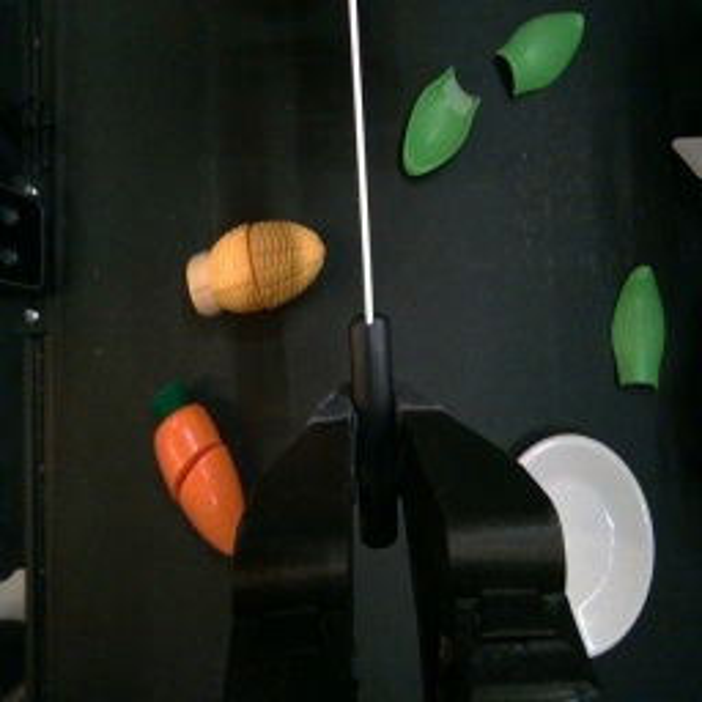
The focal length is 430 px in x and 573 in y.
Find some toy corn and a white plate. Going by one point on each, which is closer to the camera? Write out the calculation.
Toy corn: at (253, 267), depth ≈ 23.2 cm
White plate: at (604, 511), depth ≈ 25.8 cm
Compare the depths: 23.2 < 25.8
Answer: toy corn
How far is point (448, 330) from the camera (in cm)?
26.7
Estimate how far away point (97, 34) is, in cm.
27.5
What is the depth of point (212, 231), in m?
0.27
